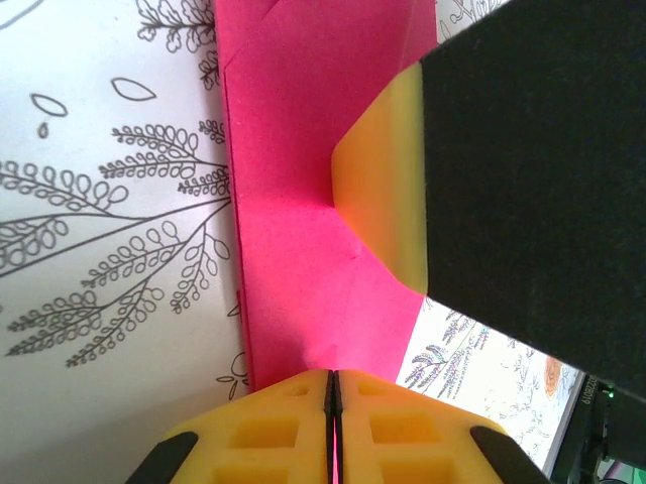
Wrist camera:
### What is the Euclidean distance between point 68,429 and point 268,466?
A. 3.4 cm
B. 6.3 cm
A.

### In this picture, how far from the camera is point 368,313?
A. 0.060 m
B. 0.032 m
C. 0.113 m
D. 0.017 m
C.

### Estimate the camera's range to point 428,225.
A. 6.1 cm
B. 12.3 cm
A.

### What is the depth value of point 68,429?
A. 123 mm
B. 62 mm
B.

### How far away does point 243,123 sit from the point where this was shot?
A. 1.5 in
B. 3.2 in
B.

